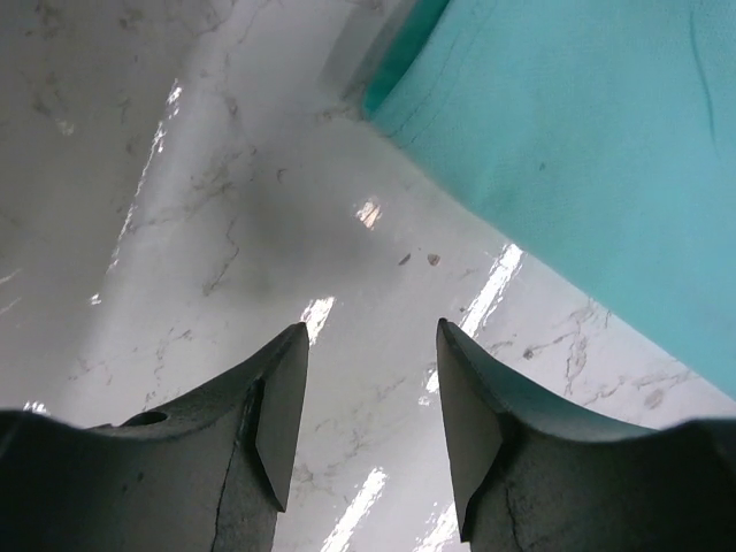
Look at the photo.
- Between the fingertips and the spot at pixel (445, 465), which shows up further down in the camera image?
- The spot at pixel (445, 465)
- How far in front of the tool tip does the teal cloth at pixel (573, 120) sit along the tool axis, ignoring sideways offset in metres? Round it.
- Approximately 0.07m
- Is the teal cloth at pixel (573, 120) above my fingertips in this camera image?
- Yes
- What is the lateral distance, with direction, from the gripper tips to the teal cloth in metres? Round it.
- Right 0.08m
